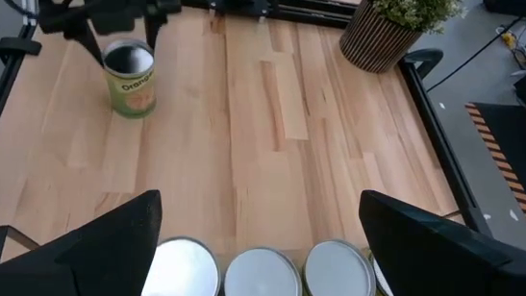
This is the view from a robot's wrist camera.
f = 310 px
* **gripper lateral delta to the can at [128, 60] (cm; positive means left):** +15.5
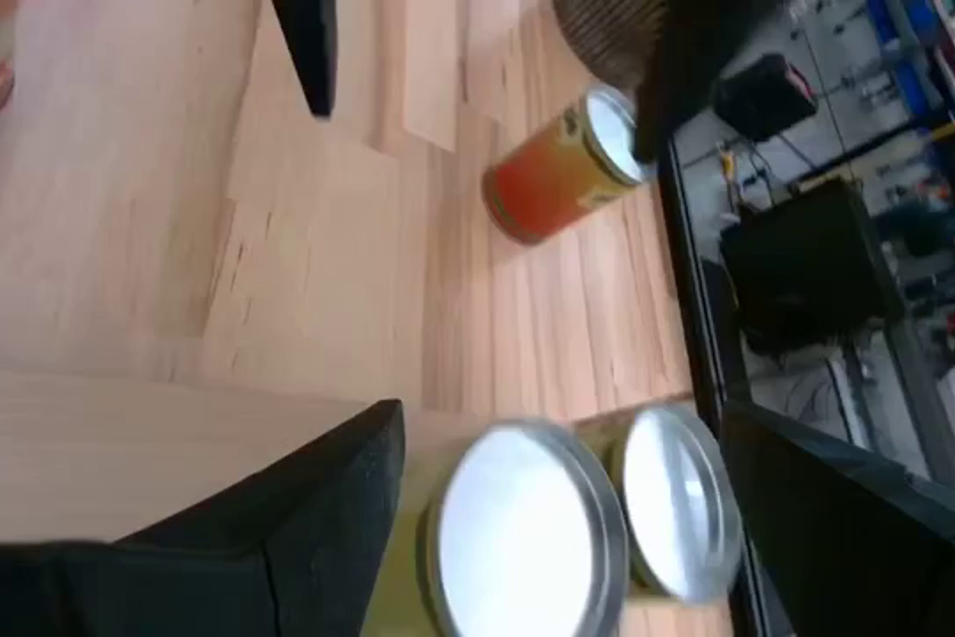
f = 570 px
* **gripper lateral delta to the silver lid at [531, 522] (cm; count left as positive):** +0.7
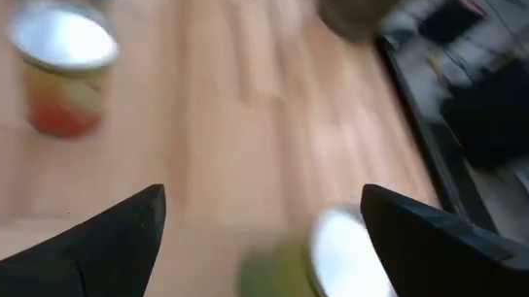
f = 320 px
* **gripper lateral delta to the silver lid at [58, 31] (cm; positive means left):** +13.7
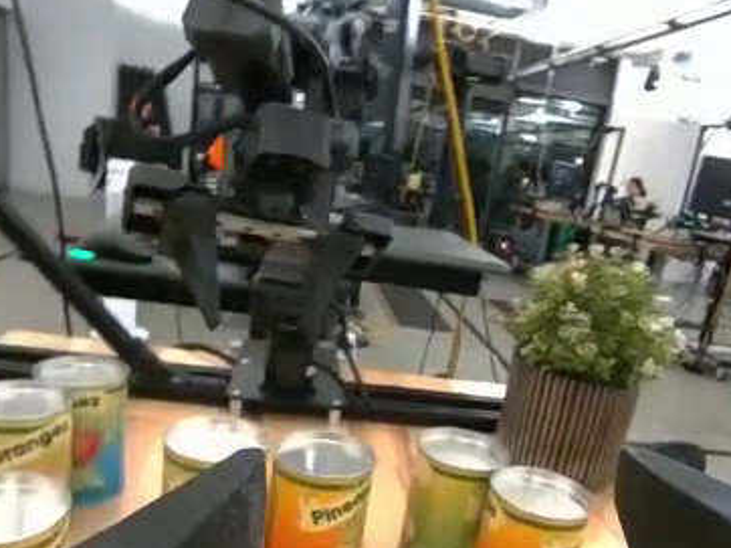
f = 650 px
* **gripper lateral delta to the orange can at [540, 504] (cm; use signs: + is left):** -8.2
